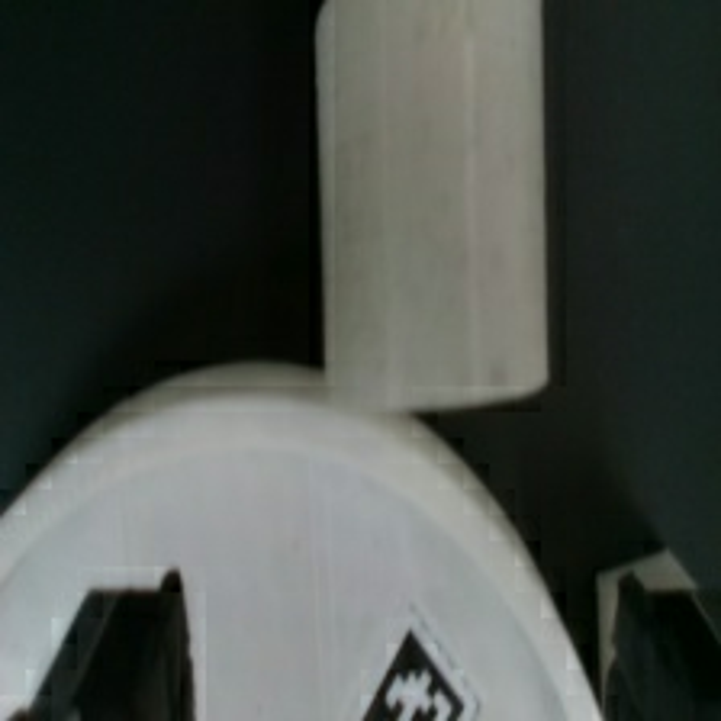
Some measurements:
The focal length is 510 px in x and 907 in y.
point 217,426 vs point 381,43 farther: point 217,426
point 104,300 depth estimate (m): 0.12
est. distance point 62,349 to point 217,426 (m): 0.04
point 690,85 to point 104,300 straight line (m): 0.14
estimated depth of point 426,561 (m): 0.13
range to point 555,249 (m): 0.13
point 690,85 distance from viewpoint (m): 0.12
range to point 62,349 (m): 0.12
